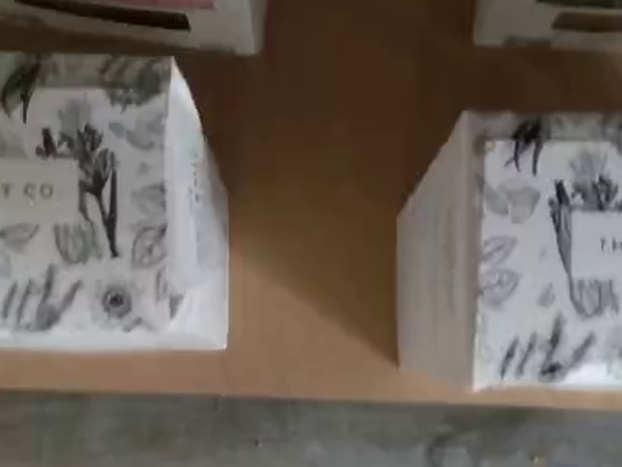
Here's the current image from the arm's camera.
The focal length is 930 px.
How much farther from the camera is point (573, 19) than point (464, 291), in millimeters? Answer in JSON.
Answer: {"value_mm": 152}
what depth is point (201, 108) at
Give it in millimeters. Answer in JSON.
Answer: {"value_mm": 401}
how far away is point (302, 126) from the camera in this shot
Give it in millimeters. Answer in JSON.
Answer: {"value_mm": 401}
Please estimate how far point (573, 19) lies from point (464, 291). Give it in millimeters. Answer in JSON.
Answer: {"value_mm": 191}
I want to know how far point (440, 307) is from the camera. Give it in millimeters. Answer in JSON.
Answer: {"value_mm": 252}
dist point (440, 307) to point (201, 108), in millimeters? Answer in JSON.
Answer: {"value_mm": 185}
How far does the camera sit from point (569, 298), in millimeters? Answer in JSON.
Answer: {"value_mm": 207}
